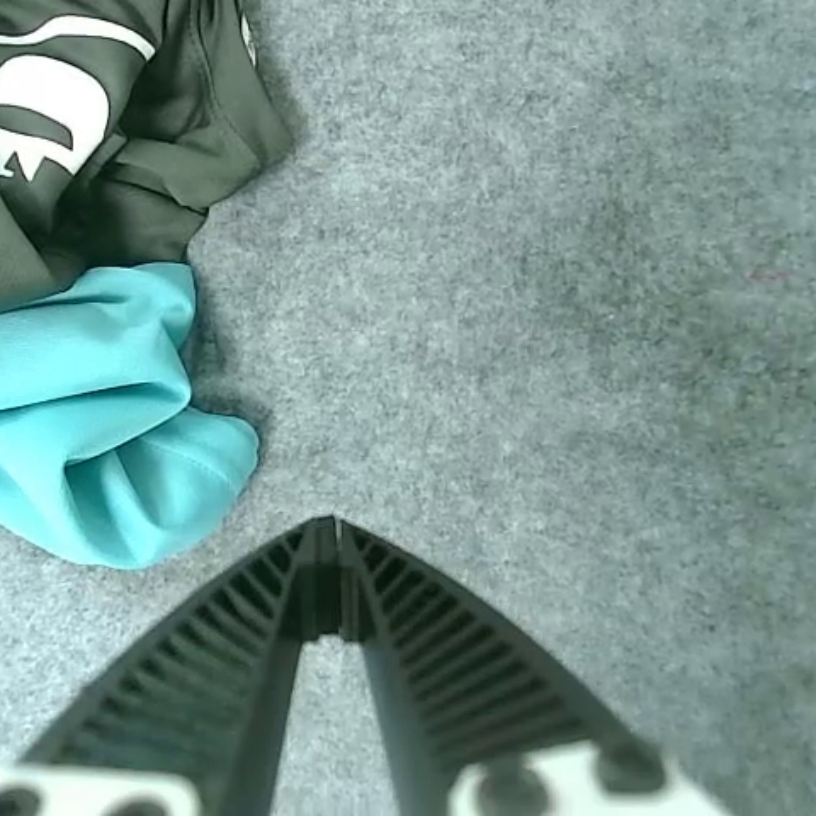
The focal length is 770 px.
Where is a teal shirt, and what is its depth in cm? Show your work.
Pixel: (48, 427)
Opposite edges: (3, 315), (74, 562)
Apparent size = sqrt((74 - 3)**2 + (562 - 315)**2) = 257 px
Actual size ~ 7.8 cm
Depth = focal length * actual size / apparent size = 770 * 7.8 / 257 = 23.4 cm
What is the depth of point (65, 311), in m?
0.242
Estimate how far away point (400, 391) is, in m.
0.273
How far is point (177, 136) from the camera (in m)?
0.266
